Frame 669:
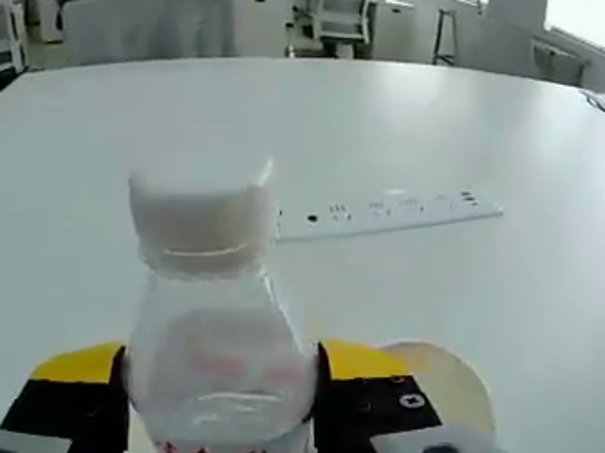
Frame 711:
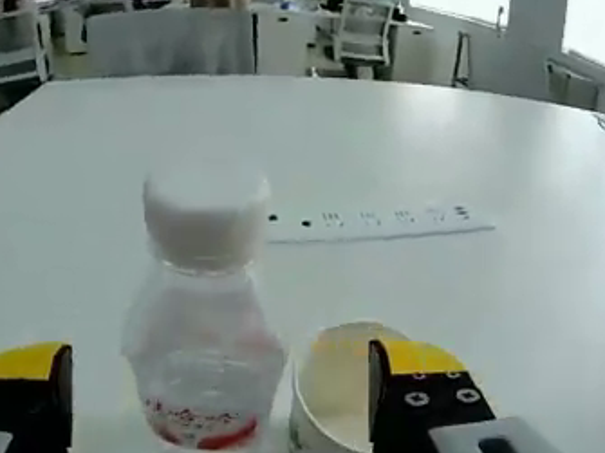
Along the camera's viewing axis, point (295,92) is 0.75 meters out.
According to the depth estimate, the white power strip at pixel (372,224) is 0.40 meters from the camera.
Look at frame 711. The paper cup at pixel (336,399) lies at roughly 0.20 meters from the camera.
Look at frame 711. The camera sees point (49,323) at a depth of 0.23 meters.
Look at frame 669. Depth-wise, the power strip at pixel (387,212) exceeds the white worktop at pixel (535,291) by 0.07 meters.
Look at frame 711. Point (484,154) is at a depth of 0.60 meters.
